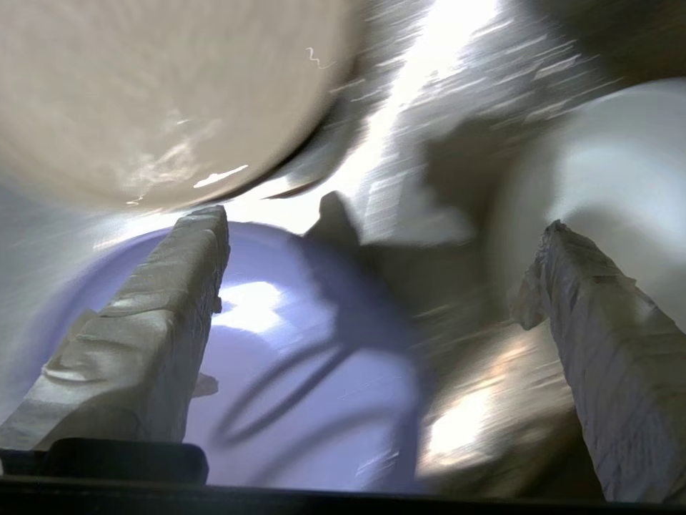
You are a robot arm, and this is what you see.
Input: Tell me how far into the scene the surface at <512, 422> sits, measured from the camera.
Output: 24.1 cm
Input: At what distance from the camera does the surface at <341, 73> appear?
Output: 22.2 cm
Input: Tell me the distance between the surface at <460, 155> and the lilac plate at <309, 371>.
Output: 13.2 cm
